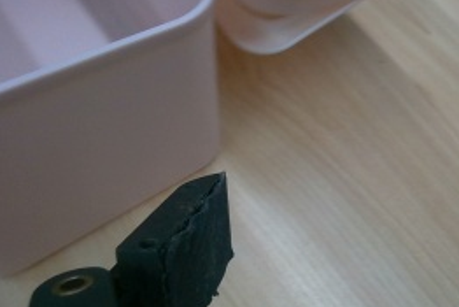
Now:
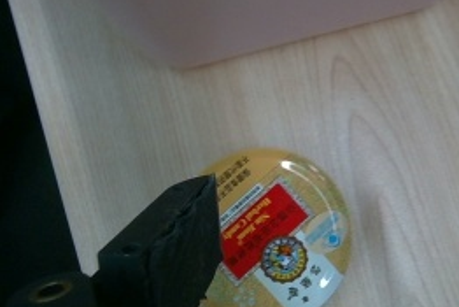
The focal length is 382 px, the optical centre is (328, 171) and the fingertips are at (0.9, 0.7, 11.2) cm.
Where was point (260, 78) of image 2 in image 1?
[88, 256]
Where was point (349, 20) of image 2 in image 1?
[155, 184]
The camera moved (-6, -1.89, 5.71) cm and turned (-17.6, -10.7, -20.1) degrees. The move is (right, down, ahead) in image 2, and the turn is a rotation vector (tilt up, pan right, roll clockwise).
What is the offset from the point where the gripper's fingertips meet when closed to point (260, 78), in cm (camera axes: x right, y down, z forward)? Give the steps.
In image 1: (88, 256)
Lens distortion: small
Corrected for the turn = (88, 256) rotated by (17.6, 10.7, 20.1) degrees = (182, 68)
Parallax in x = 182 - 260 = -78 px
Pixels from centre = 182 - 328 = -146 px
Depth = (focal length * move right - pixels from centre * move ahead) / parallax = (382 * (-6) - (-146) * 5.71) / (-78) = (-2292 - (-833.66)) / (-78) = -1458.34 / (-78) = 18.7 cm
Right of the camera = (x - centre x) * depth / focal length = (260 - 328) * 18.7 / 382 = -3.3 cm
Down from the camera = (y - centre y) * depth / focal length = (78 - 171) * 18.7 / 382 = -4.6 cm
Offset = (right, down, depth) - fingertips = (-3.3, -4.6, 18.7) - (0.9, 0.7, 11.2) = (-4.2, -5.3, 7.5) cm
Is that point where the fingertips would close? no
